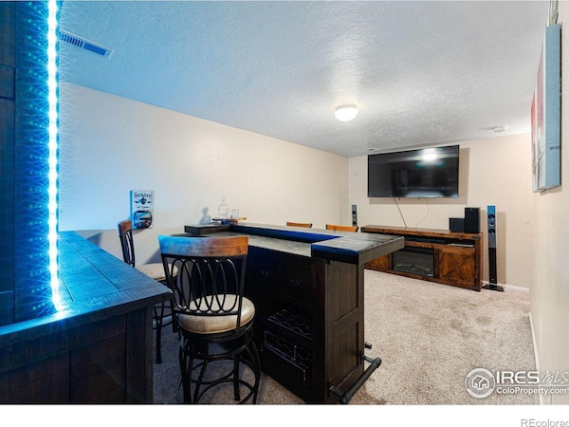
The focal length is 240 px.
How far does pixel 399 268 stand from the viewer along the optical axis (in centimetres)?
440

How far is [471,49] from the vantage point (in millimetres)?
1764

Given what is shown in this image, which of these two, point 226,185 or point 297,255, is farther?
point 226,185

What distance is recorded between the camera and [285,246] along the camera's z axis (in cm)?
184

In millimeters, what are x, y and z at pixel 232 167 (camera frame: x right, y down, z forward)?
(-755, -666, 3446)

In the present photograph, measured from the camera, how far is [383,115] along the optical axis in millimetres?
3030

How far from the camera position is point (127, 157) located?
251 cm

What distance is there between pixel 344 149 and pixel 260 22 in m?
3.71

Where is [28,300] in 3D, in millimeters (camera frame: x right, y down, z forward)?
(-672, 228, 609)

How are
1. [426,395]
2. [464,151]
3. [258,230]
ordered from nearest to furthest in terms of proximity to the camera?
[426,395] → [258,230] → [464,151]

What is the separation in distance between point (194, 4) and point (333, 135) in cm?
288

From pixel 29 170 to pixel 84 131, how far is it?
2194 millimetres

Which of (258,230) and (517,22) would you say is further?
(258,230)

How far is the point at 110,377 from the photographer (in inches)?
28.1

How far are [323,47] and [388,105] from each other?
4.46 feet

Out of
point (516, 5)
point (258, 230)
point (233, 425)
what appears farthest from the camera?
point (258, 230)

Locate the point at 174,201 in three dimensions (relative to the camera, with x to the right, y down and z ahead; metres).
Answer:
(-1.34, -0.14, 2.88)

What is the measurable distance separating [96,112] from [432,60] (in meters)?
3.05

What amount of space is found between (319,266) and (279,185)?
2858 mm

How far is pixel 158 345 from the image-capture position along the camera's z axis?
195 cm

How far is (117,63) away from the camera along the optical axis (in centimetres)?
186

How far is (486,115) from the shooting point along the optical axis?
3034 millimetres

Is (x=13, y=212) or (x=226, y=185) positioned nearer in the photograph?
(x=13, y=212)
